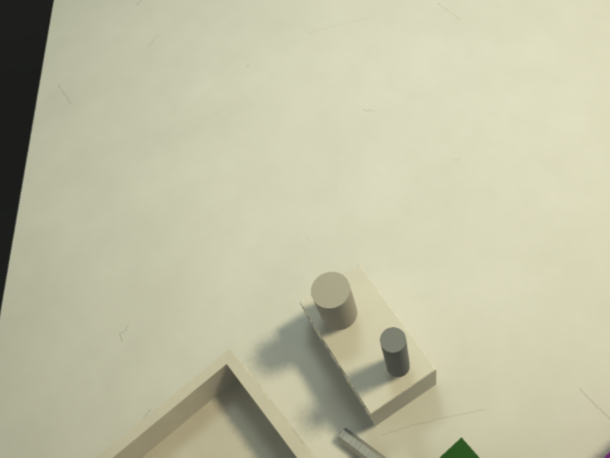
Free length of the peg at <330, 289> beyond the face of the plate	4 cm
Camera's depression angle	57 degrees
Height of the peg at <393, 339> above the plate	5 cm
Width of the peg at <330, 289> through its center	2 cm
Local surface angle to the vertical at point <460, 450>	90 degrees
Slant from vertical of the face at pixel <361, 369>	90 degrees
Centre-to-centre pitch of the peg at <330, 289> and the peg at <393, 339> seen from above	5 cm
